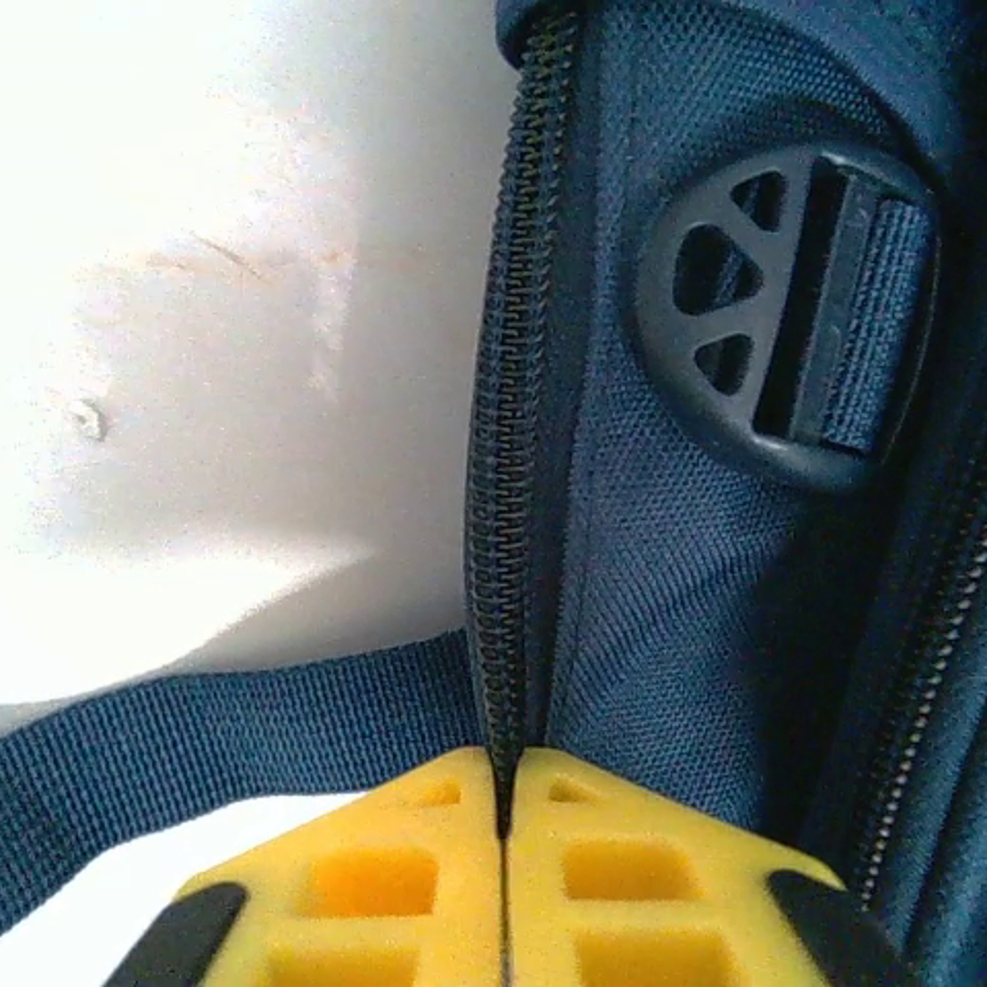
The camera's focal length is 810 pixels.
Cropping in from just one edge, from which edge, bottom or top, would the zipper track located at (502,412) survive longer than the strap located at (142,772)?

Bottom

Would the strap located at (142,772) have to shift left in the image to move horizontally toward the round buckle located at (790,309)?

No

If a sheet slid horizontally across the camera's lens and covered the strap located at (142,772) before the round buckle located at (790,309), which side did it come in from, right or left?

Left

